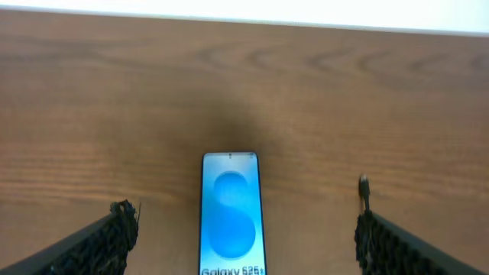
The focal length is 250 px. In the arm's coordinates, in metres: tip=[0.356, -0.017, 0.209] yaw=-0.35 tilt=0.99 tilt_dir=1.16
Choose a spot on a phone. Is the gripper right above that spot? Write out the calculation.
Phone: at (231, 249)
Going straight down, the gripper lands at: (226, 262)
Gap right in the image ~ 0.006 m
Gap up in the image ~ 0.014 m
Image right, in the arm's axes = (cos(yaw), sin(yaw)) = (cos(-0.35), sin(-0.35)) = (0.939, -0.343)
Image up, in the arm's axes = (-sin(yaw), cos(yaw)) = (0.343, 0.939)
Move = gap right * image right + gap up * image up = 0.006 * (0.939, -0.343) + 0.014 * (0.343, 0.939) = (0.010, 0.011) m
Goal = tip + move = (0.356, -0.017) + (0.010, 0.011) = (0.366, -0.006) m
Distance to move = sqrt(0.010**2 + 0.011**2) = 0.015 m
Lined up (within 0.02 m)? 0.015 < 0.02, so yes
